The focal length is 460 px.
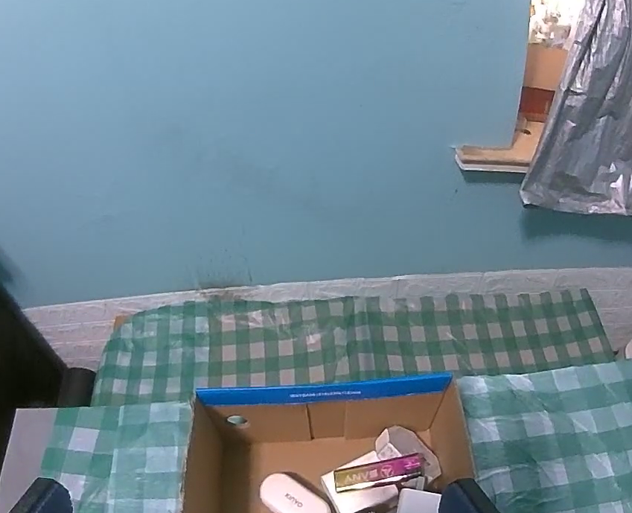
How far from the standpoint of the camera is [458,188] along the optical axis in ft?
2.692

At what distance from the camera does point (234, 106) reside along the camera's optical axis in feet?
2.275

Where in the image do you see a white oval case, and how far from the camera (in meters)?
(295,502), 0.372 meters

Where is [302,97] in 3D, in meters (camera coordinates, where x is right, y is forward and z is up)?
(-0.015, 0.690, 0.251)

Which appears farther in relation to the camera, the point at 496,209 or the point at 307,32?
the point at 496,209

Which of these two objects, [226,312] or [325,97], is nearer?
[325,97]

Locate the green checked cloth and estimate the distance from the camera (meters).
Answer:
(613,459), 0.399 meters

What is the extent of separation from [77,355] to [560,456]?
1189mm

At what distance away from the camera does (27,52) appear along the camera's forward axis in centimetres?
56.8

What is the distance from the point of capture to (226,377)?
89.9cm

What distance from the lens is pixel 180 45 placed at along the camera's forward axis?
61.0 cm

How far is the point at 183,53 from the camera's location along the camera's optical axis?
620mm

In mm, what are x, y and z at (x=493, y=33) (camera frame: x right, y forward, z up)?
(279, 608, 353)

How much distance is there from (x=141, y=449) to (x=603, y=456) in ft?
1.724

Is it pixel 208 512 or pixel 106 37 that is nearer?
pixel 208 512

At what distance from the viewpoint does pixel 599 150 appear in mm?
696

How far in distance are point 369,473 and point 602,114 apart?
27.54 inches

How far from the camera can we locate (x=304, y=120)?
2.368 feet

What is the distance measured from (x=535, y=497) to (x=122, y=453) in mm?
451
